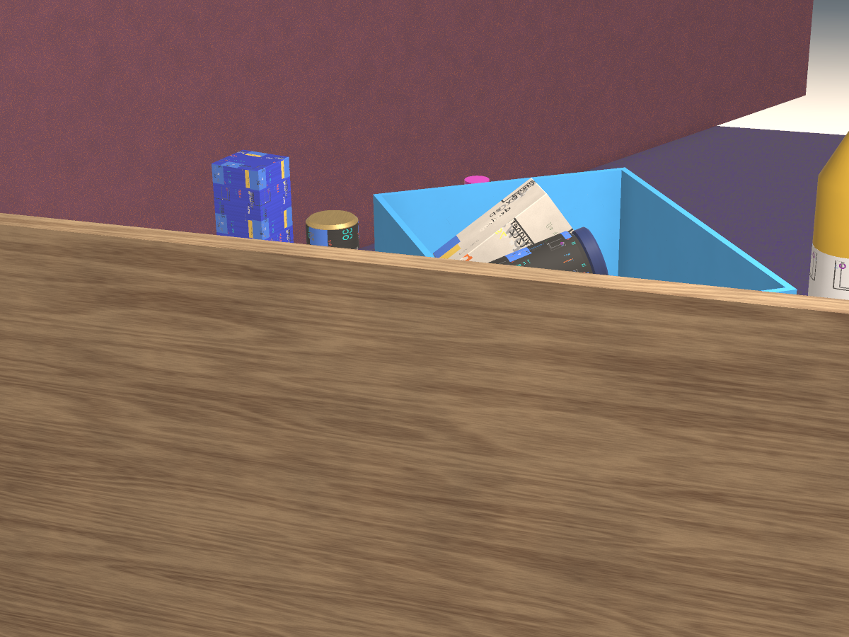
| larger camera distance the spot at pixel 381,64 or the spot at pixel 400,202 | the spot at pixel 381,64 |
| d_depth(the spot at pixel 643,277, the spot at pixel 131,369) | 0.75 meters |
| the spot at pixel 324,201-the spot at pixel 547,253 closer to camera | the spot at pixel 547,253 |
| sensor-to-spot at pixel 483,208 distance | 1.73 meters |
